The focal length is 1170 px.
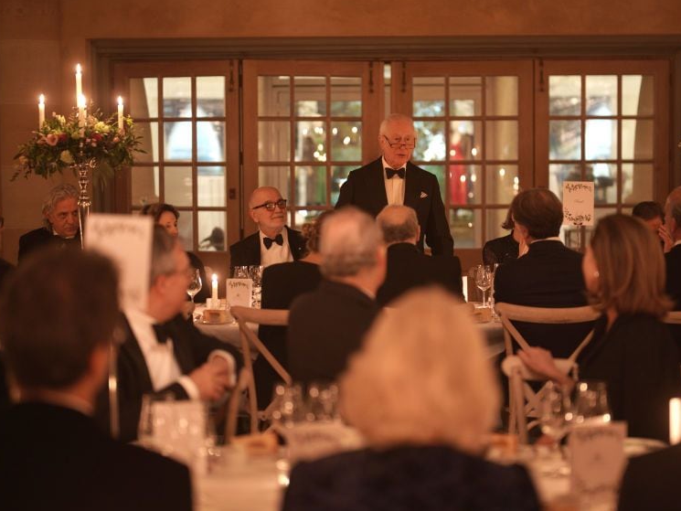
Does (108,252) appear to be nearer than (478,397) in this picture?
No

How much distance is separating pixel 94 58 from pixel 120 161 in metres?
3.42

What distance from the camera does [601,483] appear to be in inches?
109

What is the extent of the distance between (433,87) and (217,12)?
1.96m

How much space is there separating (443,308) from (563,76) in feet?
27.8

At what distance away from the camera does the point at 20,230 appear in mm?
10188

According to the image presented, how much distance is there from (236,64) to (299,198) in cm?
128

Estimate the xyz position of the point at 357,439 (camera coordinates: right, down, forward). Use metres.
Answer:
(0.05, 0.48, 3.06)

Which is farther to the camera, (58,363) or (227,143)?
(227,143)

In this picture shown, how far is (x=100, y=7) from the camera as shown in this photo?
998cm

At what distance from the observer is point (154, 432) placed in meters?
2.98

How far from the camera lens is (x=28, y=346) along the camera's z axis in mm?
2185

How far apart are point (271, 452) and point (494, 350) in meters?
3.19

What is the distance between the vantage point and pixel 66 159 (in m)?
6.92

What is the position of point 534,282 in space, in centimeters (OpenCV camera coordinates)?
(88, 12, 525)

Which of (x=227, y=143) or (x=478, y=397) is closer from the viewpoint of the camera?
(x=478, y=397)

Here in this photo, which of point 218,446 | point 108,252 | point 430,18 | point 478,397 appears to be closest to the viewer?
point 478,397

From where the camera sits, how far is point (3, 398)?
3624 millimetres

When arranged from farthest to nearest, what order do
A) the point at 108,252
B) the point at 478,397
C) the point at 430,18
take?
the point at 430,18, the point at 108,252, the point at 478,397

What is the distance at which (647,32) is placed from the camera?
979 cm

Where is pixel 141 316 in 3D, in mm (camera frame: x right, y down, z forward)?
(-618, 190, 3657)

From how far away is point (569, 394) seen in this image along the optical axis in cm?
316

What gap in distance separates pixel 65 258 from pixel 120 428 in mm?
1239
